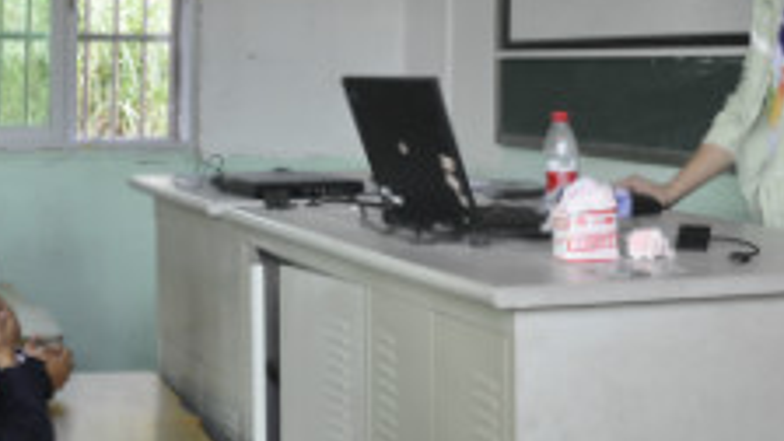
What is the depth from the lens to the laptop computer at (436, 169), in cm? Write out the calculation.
Edge pixels: (342, 78), (542, 233)
Physical size parallel to the image plane ≈ 38.4 cm
Size in pixels = √((542 - 342)² + (233 - 78)²) = 253 px
Focal length ≈ 1610 px
Depth = focal length × physical size / size in pixels = 1610 × 38.4 / 253 = 244.4 cm
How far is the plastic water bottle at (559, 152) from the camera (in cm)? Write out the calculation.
Edge pixels: (554, 110), (557, 197)
Physical size parallel to the image plane ≈ 14.7 cm
Size in pixels = √((557 - 554)² + (197 - 110)²) = 87 px
Depth = focal length × physical size / size in pixels = 1610 × 14.7 / 87 = 272.0 cm
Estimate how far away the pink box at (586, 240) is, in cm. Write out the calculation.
Edge pixels: (551, 237), (619, 237)
Physical size parallel to the image plane ≈ 8.9 cm
Size in pixels = 619 - 551 = 68 px
Depth = focal length × physical size / size in pixels = 1610 × 8.9 / 68 = 210.7 cm
